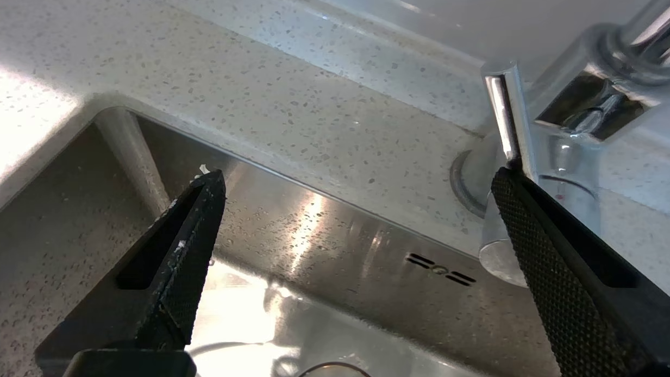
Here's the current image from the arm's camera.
The photo places the point at (21, 267) at a depth of 22 cm.
The photo places the point at (459, 252) at a depth of 23 cm.
Comparing the point at (431, 102) with the thin chrome lever @ (505, 120), the nearer to the camera is the thin chrome lever @ (505, 120).
From the viewpoint of this photo, the point at (200, 152) is 24 cm away.
Measured from the camera, the point at (321, 99) is 26 cm away.
The camera depth at the point at (357, 117) is 25 cm.
Going straight from the thin chrome lever @ (505, 120) to the point at (459, 252) covers 14 cm.
